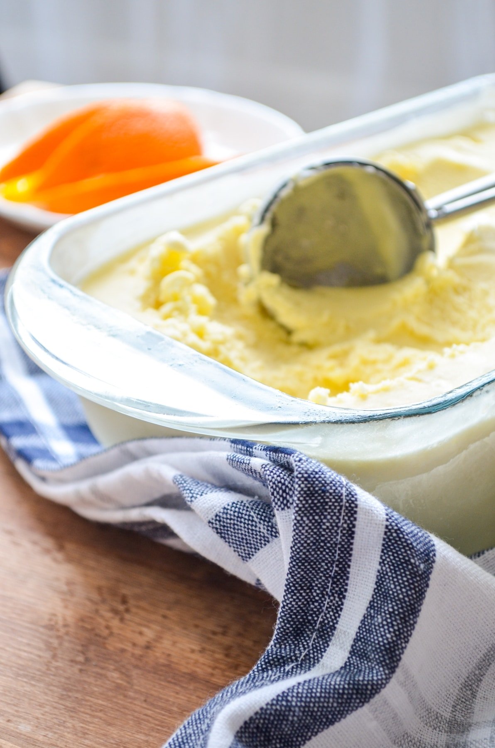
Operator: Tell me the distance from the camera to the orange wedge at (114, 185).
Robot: 18.4 in
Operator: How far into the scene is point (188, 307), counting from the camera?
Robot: 14.3 in
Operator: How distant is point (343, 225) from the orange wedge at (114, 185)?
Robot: 4.9 in
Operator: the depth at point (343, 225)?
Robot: 15.0 in
